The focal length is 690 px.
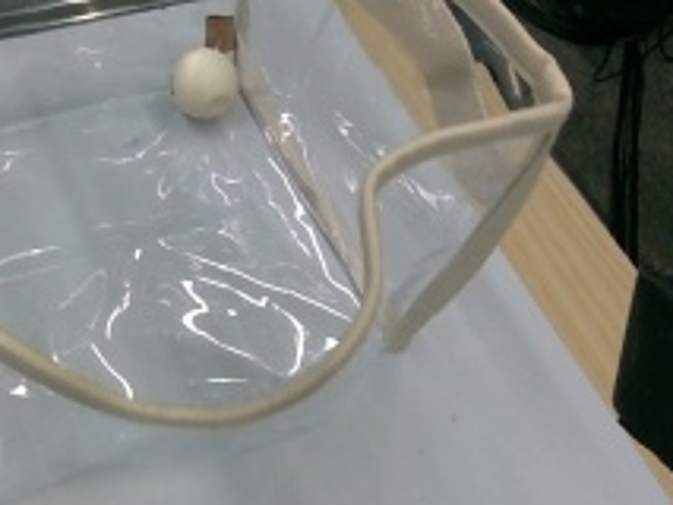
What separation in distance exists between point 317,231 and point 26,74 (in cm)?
20.0

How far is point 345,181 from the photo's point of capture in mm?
420

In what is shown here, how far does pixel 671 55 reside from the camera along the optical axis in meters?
1.617

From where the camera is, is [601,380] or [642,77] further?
[642,77]

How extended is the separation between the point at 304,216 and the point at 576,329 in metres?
0.176

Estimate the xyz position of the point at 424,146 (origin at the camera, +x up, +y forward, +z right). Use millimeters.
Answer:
(27, 178, 21)

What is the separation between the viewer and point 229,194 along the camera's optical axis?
0.394 meters

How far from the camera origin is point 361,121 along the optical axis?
446mm

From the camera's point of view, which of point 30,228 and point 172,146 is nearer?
point 30,228

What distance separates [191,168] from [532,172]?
227 millimetres

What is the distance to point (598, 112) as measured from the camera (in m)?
1.478

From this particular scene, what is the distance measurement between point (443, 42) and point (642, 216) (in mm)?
1237

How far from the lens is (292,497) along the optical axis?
0.321m

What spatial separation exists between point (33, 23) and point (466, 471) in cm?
36.4

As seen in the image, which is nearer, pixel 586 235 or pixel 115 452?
pixel 115 452

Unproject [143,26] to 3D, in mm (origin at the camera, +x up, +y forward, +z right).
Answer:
(148, 434, -126)

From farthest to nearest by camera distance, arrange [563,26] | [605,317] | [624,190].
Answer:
[563,26], [624,190], [605,317]

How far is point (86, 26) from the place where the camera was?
42.2 cm

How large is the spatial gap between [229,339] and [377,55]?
23.4 cm

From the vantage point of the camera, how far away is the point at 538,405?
38.1cm

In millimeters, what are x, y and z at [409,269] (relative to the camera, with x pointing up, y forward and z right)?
(-10, 401, 39)

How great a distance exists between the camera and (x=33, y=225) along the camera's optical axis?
350 millimetres

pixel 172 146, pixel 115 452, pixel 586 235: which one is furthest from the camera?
pixel 586 235
